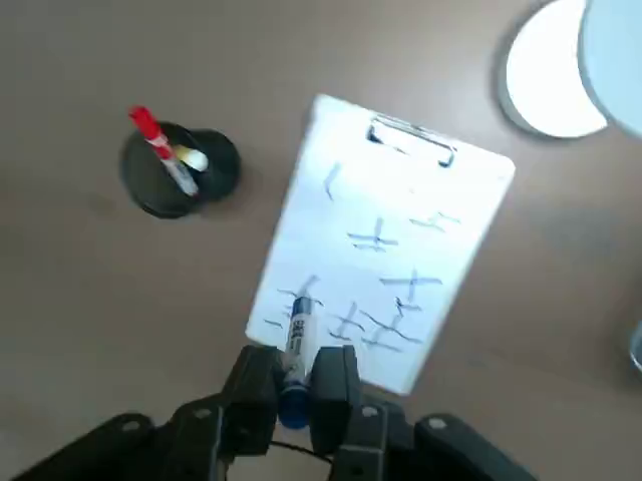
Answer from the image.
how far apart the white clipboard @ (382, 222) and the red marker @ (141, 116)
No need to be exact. 10 in
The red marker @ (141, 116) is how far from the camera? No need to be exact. 13 in
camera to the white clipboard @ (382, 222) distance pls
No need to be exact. 17 in
